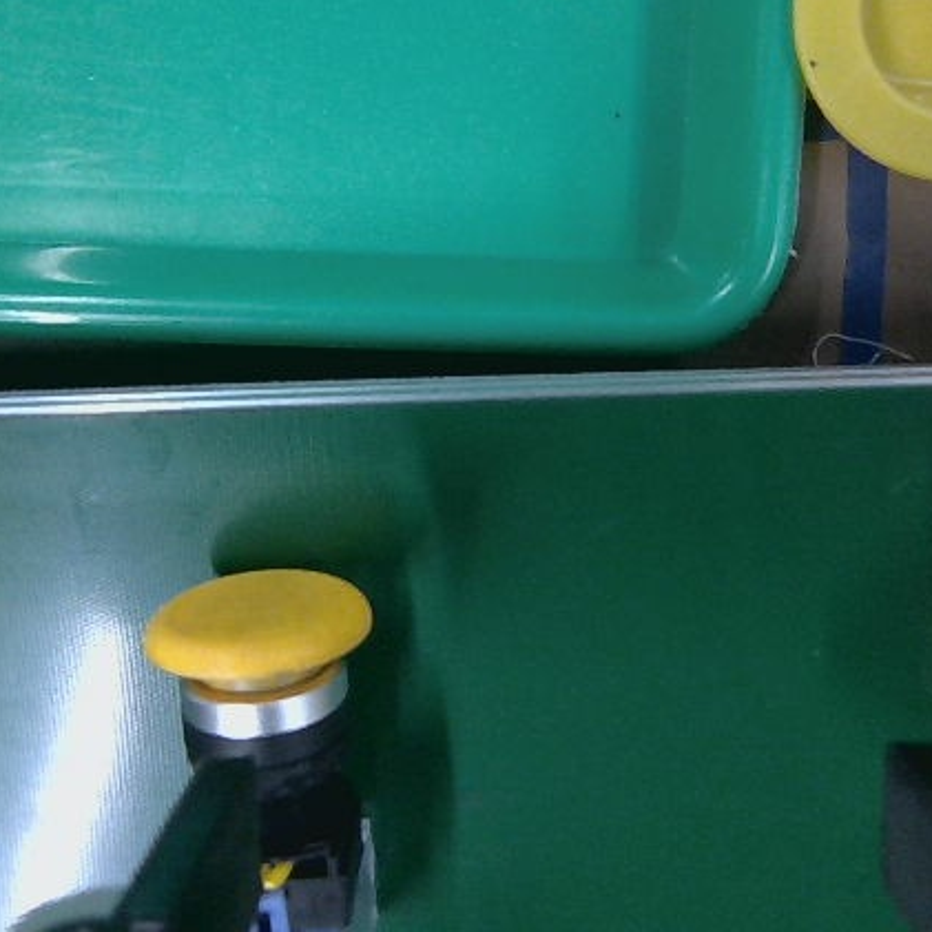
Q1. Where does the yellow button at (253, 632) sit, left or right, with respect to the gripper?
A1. It's left for the yellow button at (253, 632).

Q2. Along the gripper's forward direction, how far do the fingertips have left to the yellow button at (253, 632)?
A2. The yellow button at (253, 632) is 1.4 cm ahead.

